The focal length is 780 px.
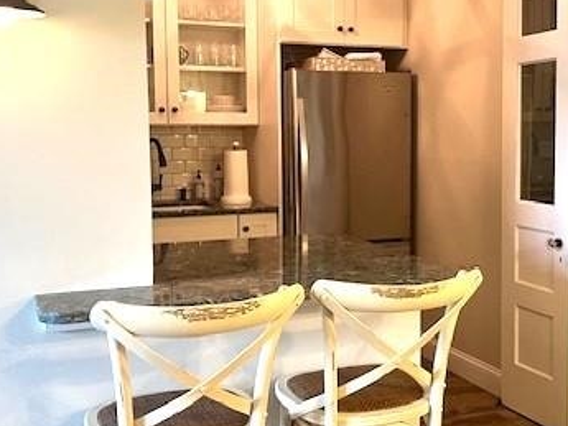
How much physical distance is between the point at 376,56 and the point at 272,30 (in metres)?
0.63

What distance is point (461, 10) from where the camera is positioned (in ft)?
13.6

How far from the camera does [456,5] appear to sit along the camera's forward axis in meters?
4.21

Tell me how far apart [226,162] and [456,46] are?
59.5 inches

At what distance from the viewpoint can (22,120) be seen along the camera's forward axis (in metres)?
2.19

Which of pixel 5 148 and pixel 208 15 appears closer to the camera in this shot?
pixel 5 148

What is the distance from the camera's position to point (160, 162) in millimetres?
4717

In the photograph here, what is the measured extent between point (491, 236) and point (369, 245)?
123cm

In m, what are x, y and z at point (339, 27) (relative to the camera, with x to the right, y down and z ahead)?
(0.34, -1.12, 4.64)

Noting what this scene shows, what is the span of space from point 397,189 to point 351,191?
1.08ft

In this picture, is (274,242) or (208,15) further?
(208,15)

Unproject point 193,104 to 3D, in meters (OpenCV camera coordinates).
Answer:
(-0.52, -0.64, 4.59)

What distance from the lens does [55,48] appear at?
7.20ft

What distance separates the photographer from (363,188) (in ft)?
14.7

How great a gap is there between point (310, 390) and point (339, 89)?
2444mm

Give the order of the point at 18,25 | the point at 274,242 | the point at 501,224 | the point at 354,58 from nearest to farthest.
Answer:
the point at 18,25 < the point at 274,242 < the point at 501,224 < the point at 354,58

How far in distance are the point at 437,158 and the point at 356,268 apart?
2.15 meters

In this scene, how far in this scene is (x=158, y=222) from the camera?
4.32m

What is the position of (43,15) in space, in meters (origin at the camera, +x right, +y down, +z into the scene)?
(-0.64, -0.53, 2.14)

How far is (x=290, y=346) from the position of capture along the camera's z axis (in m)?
2.50

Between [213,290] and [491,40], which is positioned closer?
[213,290]

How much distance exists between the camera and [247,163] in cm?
476

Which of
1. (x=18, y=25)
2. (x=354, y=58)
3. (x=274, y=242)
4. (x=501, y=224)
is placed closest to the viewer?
(x=18, y=25)
